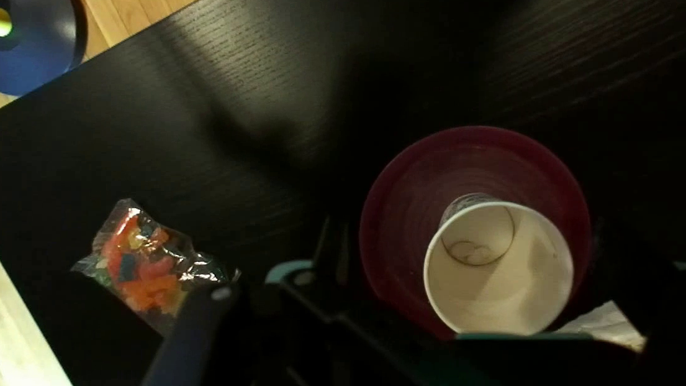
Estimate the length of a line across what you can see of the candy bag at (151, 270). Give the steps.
Physical size ≈ 8.1 cm
Edge pixels: (127, 304), (178, 232)
Apparent size = √((178 − 127)² + (304 − 232)²) = 88 px
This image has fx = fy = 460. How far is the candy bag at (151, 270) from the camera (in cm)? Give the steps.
Depth = focal length × physical size / apparent size = 460 × 8.1 / 88 = 42.3 cm
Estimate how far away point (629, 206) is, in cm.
37.1
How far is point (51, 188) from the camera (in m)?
0.413
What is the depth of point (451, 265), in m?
0.363
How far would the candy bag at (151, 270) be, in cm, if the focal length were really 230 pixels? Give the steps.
Depth = focal length × physical size / apparent size = 230 × 8.1 / 88 = 21.2 cm
